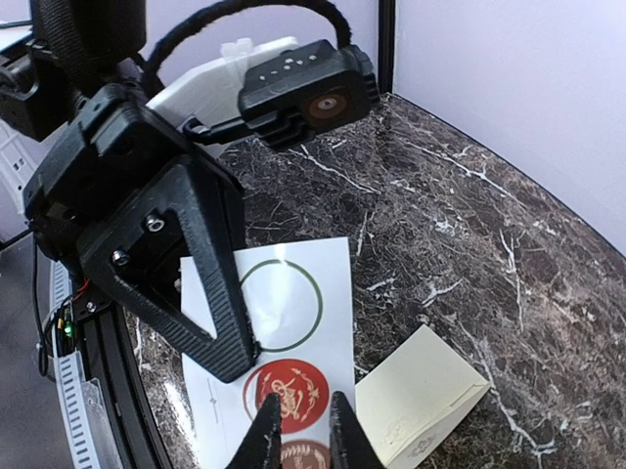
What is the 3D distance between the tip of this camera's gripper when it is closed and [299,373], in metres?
0.02

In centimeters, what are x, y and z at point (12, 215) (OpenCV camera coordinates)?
(-60.2, -4.1, 50.9)

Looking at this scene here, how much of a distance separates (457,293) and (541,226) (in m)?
0.22

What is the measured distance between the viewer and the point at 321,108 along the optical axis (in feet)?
0.41

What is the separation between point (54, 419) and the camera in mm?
297

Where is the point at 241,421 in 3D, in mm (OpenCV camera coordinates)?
(-23, 70, 111)

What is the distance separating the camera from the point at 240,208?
140mm

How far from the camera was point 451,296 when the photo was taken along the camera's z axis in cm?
38.9

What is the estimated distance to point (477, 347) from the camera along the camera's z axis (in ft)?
1.12

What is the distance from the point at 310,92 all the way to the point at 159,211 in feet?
0.23

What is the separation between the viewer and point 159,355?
36.6cm

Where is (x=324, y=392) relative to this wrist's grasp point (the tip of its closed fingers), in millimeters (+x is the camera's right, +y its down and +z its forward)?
(7, 3, 15)

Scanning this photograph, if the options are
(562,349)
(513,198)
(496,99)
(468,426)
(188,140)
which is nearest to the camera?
(188,140)

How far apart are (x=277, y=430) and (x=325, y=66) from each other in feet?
0.38

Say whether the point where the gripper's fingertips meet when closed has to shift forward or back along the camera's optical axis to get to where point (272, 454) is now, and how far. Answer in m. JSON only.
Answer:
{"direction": "back", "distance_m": 0.027}

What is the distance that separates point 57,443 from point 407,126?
804 millimetres

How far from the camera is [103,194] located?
11.0 cm

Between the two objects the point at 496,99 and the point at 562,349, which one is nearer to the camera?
the point at 562,349

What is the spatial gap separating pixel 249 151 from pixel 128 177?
54.3cm

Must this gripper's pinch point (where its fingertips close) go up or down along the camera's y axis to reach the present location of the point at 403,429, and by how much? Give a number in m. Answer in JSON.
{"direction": "down", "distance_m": 0.144}

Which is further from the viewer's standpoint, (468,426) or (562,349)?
(562,349)

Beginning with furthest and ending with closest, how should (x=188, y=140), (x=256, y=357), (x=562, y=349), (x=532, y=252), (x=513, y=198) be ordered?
(x=513, y=198), (x=532, y=252), (x=562, y=349), (x=188, y=140), (x=256, y=357)

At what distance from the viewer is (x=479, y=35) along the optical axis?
0.50 meters

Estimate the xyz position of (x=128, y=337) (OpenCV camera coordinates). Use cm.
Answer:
(-22.8, 13.3, 38.2)

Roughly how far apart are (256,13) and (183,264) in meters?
0.60

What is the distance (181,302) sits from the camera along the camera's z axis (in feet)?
0.44

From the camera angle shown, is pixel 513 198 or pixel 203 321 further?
pixel 513 198
